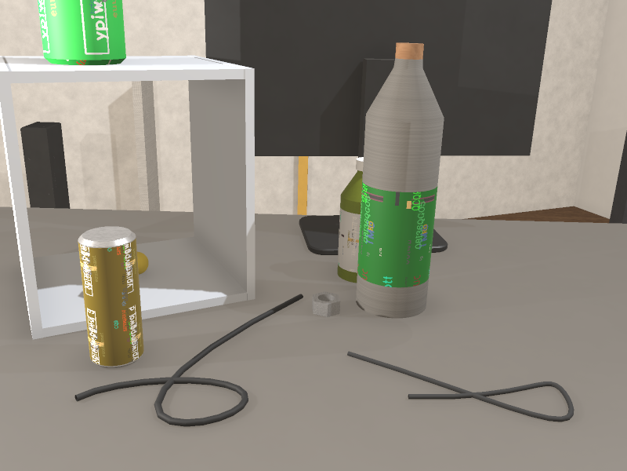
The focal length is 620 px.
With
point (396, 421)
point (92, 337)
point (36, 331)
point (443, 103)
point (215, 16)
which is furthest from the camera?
point (443, 103)

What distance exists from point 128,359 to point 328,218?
0.52 m

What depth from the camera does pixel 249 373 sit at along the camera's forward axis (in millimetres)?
619

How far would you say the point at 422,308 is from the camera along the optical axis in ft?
2.49

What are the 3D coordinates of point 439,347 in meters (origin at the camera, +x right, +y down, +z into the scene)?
(0.137, 0.122, 0.678)

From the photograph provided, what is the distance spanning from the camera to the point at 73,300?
740 millimetres

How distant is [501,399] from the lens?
0.59m

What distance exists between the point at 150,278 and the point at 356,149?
14.65 inches

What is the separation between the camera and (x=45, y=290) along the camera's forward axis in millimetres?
765

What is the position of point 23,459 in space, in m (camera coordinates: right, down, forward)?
(-0.229, 0.177, 0.491)

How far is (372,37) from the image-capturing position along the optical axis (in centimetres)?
91.4

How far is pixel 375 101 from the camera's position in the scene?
0.69 metres

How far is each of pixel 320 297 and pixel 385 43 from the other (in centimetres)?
40.6

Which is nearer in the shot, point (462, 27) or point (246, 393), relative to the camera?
point (246, 393)

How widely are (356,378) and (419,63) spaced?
34.2 centimetres

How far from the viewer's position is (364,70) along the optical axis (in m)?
0.91

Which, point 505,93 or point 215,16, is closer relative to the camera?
point 215,16
